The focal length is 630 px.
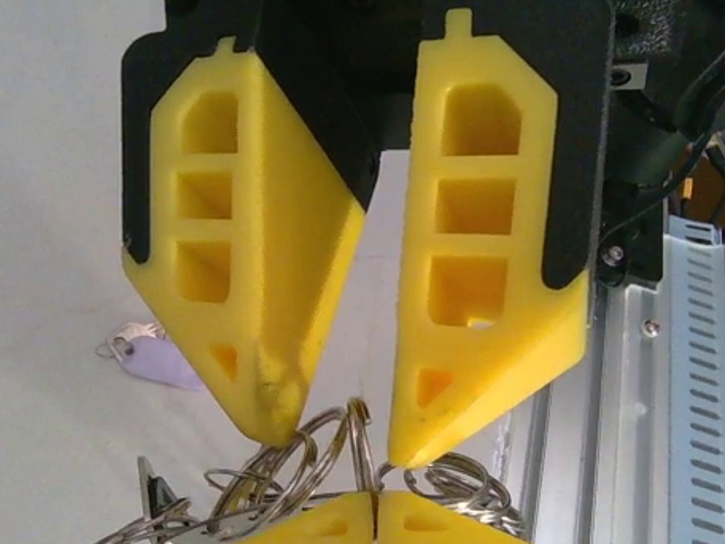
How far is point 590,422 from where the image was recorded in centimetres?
34.1

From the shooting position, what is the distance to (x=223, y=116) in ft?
0.346

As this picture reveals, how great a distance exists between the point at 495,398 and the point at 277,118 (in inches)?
2.27

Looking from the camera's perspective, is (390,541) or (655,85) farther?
(655,85)

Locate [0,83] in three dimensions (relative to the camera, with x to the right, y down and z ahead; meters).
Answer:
(-0.235, -0.122, 0.409)

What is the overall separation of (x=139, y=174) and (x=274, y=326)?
0.035 metres

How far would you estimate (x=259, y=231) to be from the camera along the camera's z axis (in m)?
0.100

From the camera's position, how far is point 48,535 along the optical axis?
0.889 ft

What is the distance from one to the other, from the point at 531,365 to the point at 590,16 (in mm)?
48

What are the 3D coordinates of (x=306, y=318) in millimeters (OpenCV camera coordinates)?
(-10, 9, 117)

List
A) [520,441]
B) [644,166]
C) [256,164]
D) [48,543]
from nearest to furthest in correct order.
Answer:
1. [256,164]
2. [48,543]
3. [520,441]
4. [644,166]

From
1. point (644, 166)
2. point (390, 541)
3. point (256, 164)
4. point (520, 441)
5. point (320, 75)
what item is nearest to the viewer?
point (390, 541)

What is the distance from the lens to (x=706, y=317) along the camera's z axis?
392 mm

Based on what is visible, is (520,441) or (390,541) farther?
(520,441)

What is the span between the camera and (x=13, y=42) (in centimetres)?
43.1

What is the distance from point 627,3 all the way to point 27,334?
31.2 cm

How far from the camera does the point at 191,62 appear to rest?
10.5cm

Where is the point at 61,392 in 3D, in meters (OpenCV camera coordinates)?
(-0.149, 0.059, 0.306)

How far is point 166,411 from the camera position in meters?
0.309

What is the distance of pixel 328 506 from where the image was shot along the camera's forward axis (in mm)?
84

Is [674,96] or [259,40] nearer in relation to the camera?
[259,40]

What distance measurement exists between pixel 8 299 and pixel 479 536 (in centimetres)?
32.4

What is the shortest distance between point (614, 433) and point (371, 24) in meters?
0.292
